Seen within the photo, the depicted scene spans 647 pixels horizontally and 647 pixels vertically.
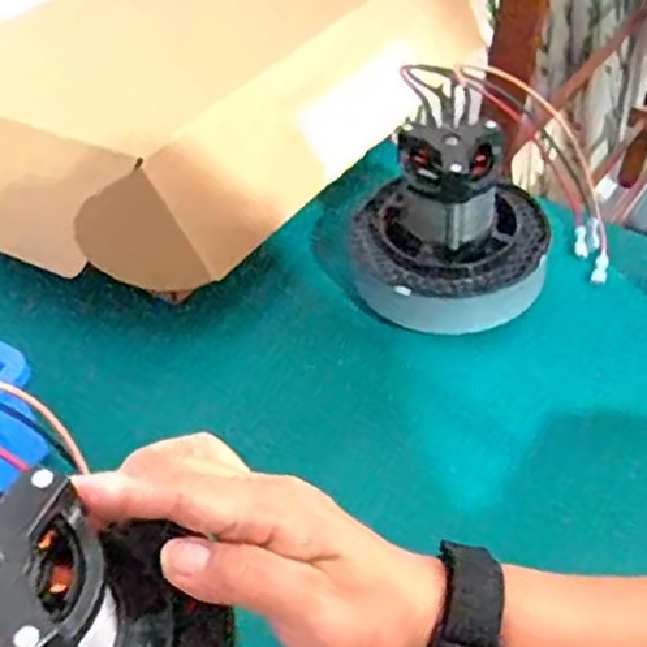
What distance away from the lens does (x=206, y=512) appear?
29.0 centimetres

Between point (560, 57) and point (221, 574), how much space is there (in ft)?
4.679

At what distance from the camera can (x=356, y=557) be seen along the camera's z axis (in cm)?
29.5

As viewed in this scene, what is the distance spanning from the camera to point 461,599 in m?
0.319

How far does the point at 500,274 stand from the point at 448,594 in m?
0.247

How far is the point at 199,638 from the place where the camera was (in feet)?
0.997

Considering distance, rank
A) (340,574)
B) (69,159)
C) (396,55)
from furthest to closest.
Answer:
(396,55) > (69,159) > (340,574)

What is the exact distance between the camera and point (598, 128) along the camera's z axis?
181.5 centimetres

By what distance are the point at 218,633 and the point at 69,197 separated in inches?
11.84

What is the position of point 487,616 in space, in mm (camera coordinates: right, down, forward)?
(62, 111, 315)

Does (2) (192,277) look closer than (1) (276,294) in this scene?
Yes

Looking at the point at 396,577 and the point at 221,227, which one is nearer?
the point at 396,577

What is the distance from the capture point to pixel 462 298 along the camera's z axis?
511 mm

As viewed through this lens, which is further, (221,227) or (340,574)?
(221,227)

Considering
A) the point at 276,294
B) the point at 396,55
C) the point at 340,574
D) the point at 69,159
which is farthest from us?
the point at 396,55

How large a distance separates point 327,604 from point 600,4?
1.621m

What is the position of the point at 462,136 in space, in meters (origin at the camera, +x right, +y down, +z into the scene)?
(0.083, -0.111, 0.500)

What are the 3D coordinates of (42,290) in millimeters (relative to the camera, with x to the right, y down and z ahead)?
(-182, -21, 586)

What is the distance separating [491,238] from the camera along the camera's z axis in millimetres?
523

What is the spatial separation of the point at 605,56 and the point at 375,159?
132.5 centimetres

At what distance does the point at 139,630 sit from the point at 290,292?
31.0 cm

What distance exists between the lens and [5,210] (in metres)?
0.547

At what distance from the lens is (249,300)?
0.591m
